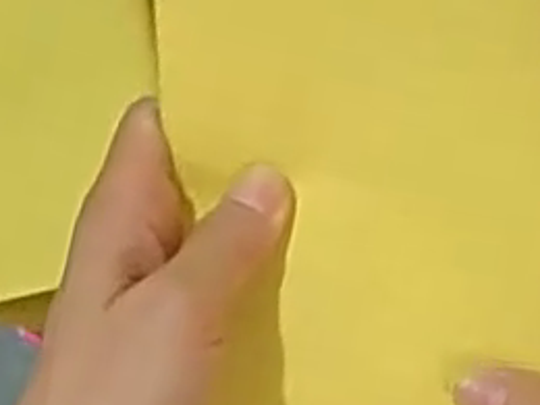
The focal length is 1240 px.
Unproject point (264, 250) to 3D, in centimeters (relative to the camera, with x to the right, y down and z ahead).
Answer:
(-0.1, 1.3, 35.1)

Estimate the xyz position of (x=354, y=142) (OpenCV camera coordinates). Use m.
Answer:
(0.024, -0.017, 0.354)

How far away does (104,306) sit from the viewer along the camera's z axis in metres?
0.320

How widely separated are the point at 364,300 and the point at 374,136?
0.047 m

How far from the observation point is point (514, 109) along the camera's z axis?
1.123 feet

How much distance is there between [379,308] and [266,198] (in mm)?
45

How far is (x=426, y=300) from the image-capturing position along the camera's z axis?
0.352 metres

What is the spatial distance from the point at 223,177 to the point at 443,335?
0.078m

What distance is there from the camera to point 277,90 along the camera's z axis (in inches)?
14.00

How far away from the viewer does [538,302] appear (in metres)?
0.344

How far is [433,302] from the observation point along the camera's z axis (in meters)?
0.351

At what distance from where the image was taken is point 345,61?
0.351 meters

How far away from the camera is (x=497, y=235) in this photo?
34.6 cm

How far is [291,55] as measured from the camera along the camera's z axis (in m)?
0.353

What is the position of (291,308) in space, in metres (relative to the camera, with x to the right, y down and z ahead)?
(0.006, 0.031, 0.357)

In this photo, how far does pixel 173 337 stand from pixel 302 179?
0.069 m

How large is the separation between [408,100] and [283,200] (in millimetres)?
45
